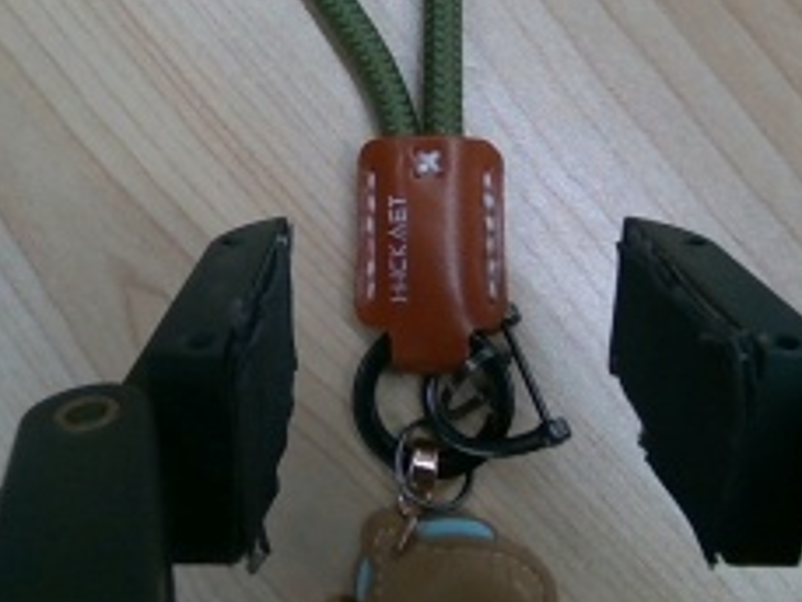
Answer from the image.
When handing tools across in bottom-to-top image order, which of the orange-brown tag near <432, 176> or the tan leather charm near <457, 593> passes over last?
The orange-brown tag
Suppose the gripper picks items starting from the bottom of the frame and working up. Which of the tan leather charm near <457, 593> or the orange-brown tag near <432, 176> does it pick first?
The tan leather charm
